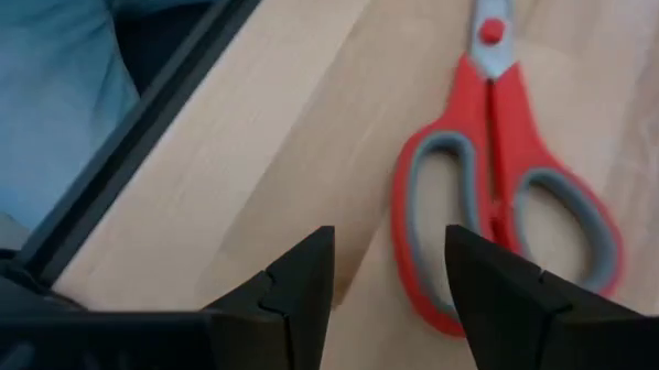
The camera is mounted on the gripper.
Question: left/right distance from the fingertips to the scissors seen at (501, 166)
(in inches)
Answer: right: 1.6 in

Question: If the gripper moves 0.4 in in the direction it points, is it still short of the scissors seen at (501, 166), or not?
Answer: yes

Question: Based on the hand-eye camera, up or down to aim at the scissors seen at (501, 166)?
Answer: up

